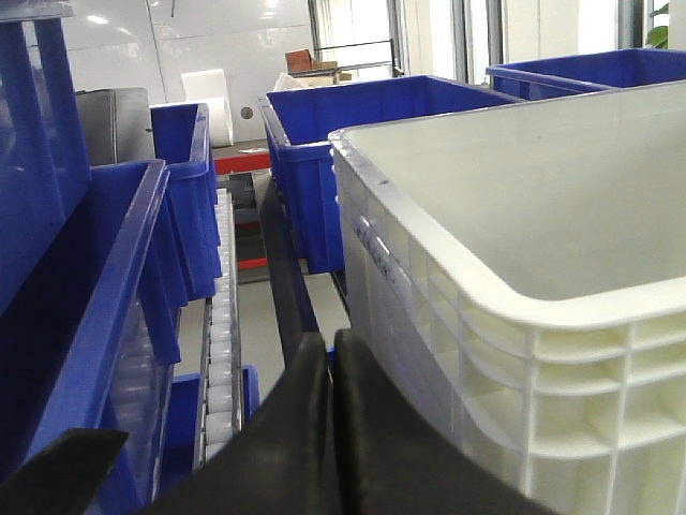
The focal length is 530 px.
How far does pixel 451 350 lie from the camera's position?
0.212 metres

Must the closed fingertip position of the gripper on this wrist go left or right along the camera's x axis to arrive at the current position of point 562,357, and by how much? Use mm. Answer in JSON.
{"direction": "right", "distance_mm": 69}

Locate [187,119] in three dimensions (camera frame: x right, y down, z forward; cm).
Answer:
(-25.2, -20.3, 93.5)

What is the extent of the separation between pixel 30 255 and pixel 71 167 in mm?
123

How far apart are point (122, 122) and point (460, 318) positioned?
0.725 meters

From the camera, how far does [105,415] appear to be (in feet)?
0.794

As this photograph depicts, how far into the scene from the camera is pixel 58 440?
0.201 meters

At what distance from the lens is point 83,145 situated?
48.0 centimetres

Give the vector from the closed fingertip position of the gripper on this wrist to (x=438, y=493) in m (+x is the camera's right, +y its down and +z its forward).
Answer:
(0.012, 0.000, -0.058)

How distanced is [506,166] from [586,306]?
293 mm

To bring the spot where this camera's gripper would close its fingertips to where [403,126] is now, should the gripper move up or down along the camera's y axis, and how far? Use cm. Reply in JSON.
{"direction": "up", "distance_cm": 11.4}

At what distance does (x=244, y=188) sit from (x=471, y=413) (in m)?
0.867

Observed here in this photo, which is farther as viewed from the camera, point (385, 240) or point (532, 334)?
point (385, 240)

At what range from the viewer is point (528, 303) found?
0.162 meters

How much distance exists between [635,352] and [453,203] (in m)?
0.280

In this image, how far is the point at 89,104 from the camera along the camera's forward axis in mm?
802

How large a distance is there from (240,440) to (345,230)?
12.33 inches

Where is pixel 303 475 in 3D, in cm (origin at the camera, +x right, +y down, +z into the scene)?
(-0.3, 3.0, 6.6)

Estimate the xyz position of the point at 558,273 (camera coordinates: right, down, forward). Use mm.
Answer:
(206, 34, 479)

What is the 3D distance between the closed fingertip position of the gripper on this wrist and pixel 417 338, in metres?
0.139

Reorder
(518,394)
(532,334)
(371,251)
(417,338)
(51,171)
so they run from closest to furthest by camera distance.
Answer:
(532,334) → (518,394) → (417,338) → (371,251) → (51,171)

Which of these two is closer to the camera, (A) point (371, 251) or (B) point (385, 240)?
(B) point (385, 240)

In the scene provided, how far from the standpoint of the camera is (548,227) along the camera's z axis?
0.461 meters

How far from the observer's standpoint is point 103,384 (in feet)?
0.786

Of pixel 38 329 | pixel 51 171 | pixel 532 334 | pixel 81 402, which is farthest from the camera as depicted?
pixel 38 329

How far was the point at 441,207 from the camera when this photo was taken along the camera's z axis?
436 mm

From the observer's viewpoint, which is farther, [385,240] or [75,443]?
[385,240]
